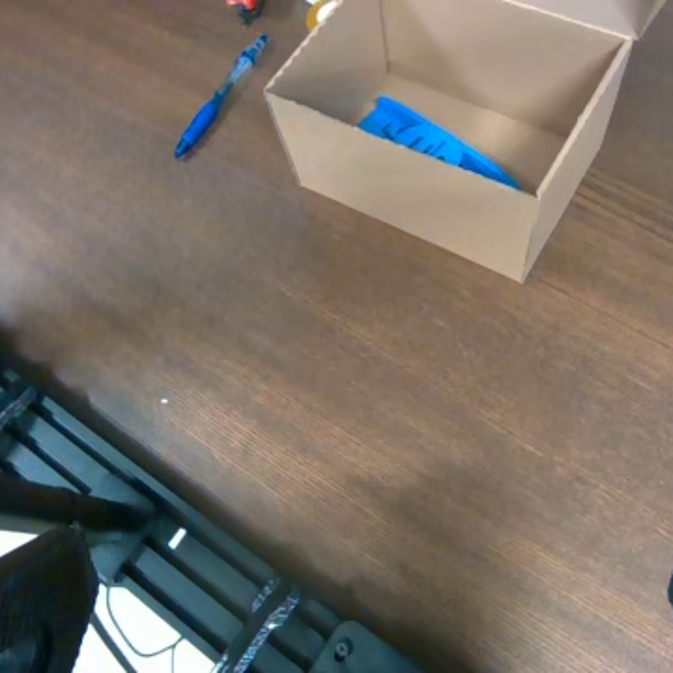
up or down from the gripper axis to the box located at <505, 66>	Up
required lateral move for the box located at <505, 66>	Right
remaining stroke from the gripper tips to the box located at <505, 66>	42 cm
